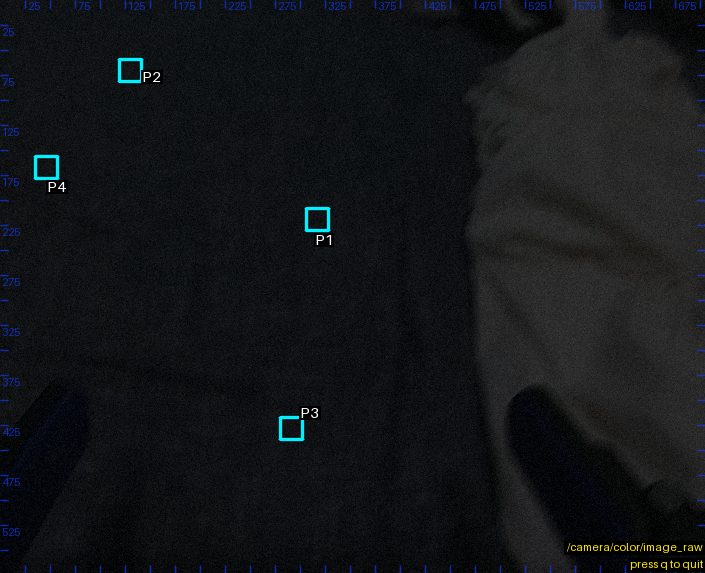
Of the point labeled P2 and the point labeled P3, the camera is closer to the point labeled P3.
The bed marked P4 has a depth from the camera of 8 inches.
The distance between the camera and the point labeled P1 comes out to 9 inches.
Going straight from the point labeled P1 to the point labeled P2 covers 6 inches.
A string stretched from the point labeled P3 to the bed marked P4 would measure 7 inches.
